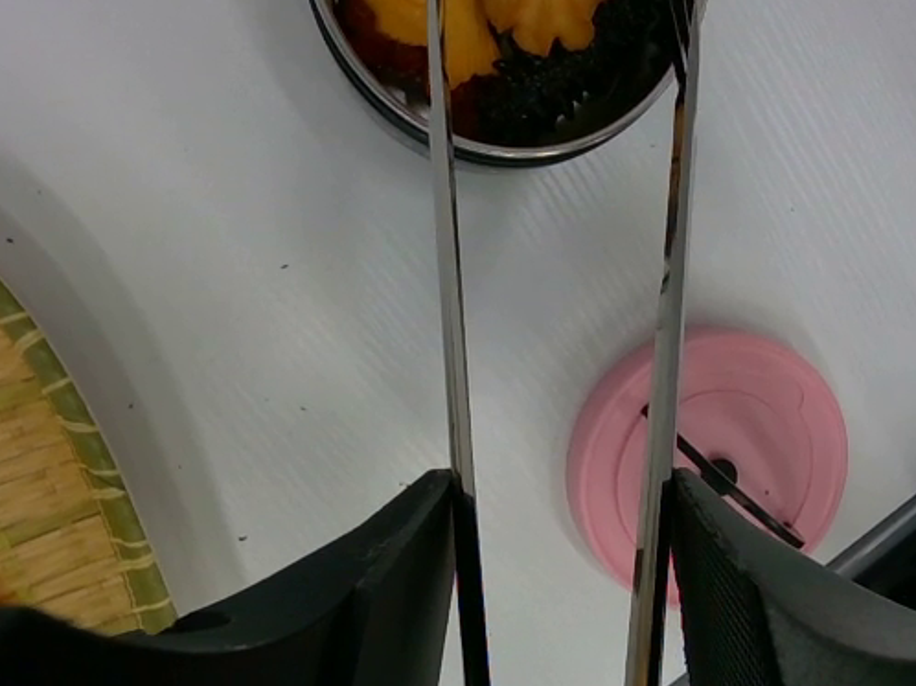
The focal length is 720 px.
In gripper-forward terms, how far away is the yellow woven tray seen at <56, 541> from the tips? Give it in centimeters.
3.8
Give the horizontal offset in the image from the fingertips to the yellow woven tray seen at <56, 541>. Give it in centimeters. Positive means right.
-17.7
